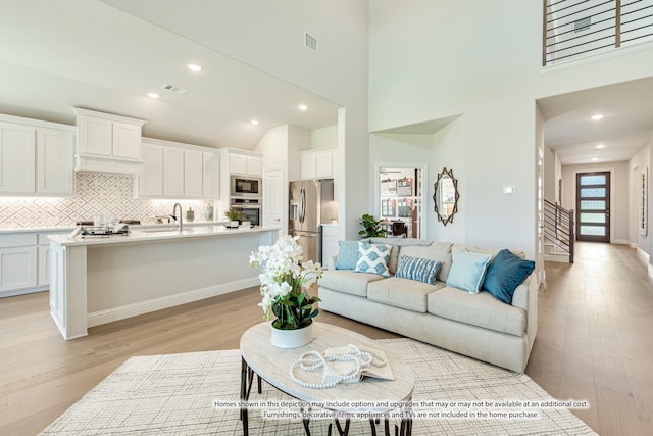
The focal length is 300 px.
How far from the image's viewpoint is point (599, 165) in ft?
31.5

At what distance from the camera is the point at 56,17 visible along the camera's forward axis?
8.89ft

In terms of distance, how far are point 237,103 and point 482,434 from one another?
512cm

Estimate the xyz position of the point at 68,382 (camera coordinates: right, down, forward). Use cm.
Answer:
(-181, 116, 210)

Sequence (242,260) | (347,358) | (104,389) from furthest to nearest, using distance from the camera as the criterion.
1. (242,260)
2. (104,389)
3. (347,358)

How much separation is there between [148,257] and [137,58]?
7.57 ft

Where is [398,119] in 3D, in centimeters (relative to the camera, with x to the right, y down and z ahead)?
(126, -171, 521)

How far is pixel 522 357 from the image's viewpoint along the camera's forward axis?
7.11 ft

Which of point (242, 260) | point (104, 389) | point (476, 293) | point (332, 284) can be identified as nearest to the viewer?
point (104, 389)

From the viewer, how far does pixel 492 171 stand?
14.1 feet

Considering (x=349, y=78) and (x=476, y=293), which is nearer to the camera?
(x=476, y=293)

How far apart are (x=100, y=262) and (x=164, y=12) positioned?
2.60 meters

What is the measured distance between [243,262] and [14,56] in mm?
3528

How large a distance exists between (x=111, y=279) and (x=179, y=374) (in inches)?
64.4

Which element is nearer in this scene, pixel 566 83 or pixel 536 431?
pixel 536 431

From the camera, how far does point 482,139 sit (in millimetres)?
4398

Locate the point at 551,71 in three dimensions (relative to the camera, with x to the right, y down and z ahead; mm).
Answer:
(2915, -1890, 3865)

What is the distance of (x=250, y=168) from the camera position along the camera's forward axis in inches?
259

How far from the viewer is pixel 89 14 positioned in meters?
2.69

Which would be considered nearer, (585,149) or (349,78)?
(349,78)

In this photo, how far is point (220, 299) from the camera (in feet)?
12.8

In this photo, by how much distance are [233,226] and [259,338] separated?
285 cm

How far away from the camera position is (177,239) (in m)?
3.63
